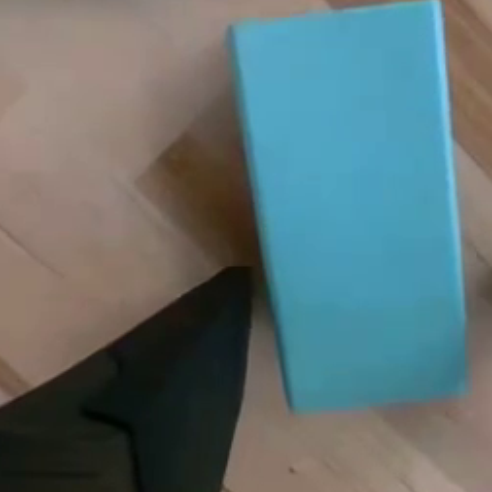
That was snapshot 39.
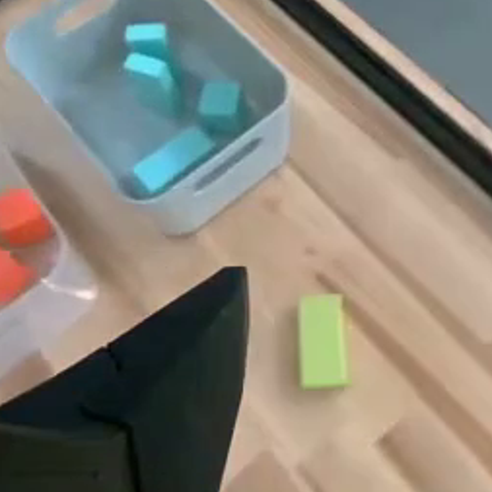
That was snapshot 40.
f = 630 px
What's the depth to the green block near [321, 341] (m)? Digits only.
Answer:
0.424
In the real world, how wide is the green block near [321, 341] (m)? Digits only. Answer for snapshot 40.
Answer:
0.033
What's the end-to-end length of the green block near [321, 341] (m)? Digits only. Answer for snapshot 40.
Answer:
0.063
